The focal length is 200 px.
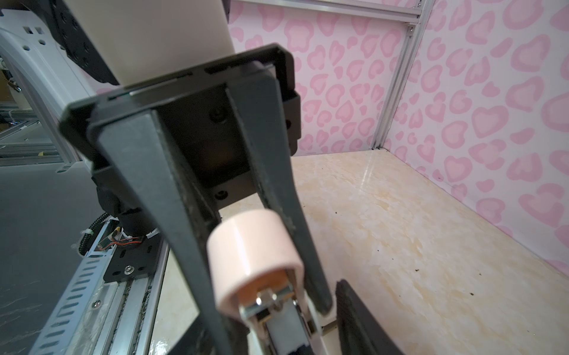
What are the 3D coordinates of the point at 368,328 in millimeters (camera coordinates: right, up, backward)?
(28, -46, -65)

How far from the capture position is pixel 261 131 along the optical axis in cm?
7.0

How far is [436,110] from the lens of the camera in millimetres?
606

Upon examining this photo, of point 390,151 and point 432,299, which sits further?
point 390,151

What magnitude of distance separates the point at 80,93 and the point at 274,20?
1.552 feet

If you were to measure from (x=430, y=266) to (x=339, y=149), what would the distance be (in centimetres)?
52.2

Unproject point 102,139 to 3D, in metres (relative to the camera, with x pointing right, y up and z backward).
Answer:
(-0.059, 0.012, -0.065)

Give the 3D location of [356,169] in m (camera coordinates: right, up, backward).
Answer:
(0.231, 0.023, -0.627)

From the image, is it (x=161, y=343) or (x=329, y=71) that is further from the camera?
(x=329, y=71)

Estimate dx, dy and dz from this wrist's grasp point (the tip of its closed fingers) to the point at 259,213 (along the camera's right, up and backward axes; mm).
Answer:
(-5, 42, 41)

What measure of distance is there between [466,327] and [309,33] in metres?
0.693

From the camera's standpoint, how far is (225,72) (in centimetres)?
8.4

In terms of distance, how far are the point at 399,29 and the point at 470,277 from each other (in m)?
0.670

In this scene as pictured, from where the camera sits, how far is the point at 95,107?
0.260 feet

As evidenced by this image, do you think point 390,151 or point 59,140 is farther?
point 390,151

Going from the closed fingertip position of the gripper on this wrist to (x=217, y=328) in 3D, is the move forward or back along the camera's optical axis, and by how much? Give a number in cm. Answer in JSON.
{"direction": "back", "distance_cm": 4.4}

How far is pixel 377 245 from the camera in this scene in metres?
0.397

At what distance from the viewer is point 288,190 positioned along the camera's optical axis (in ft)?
0.207

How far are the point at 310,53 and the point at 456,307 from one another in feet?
2.131

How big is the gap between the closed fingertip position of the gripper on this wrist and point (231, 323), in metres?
0.047

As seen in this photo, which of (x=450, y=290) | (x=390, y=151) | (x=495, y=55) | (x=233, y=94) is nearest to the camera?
(x=233, y=94)

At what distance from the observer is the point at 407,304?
31.0cm

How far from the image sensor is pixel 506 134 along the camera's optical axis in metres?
0.461

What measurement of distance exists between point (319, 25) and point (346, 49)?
116mm

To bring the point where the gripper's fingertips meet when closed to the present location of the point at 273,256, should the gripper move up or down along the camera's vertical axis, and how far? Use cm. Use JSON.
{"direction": "up", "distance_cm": 3.3}

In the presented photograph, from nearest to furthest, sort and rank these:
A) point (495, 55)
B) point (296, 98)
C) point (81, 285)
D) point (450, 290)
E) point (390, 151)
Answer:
1. point (296, 98)
2. point (81, 285)
3. point (450, 290)
4. point (495, 55)
5. point (390, 151)

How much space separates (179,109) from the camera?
7.6cm
